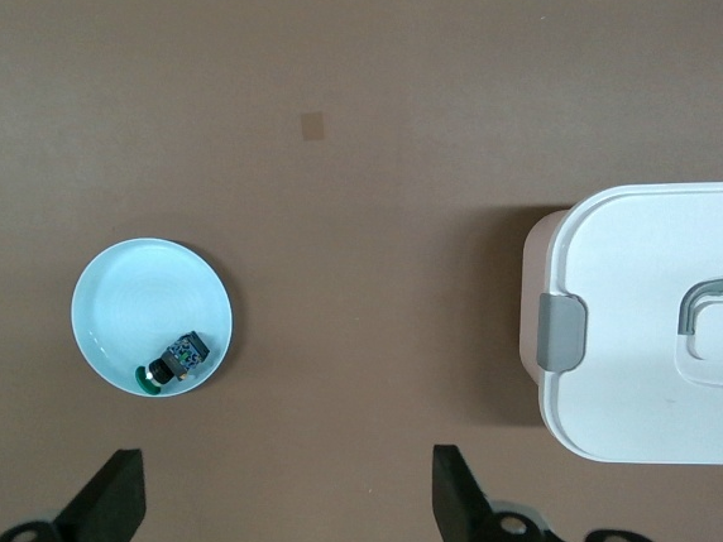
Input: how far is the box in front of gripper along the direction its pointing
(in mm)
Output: 236
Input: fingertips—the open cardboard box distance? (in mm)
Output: Can't see any open cardboard box
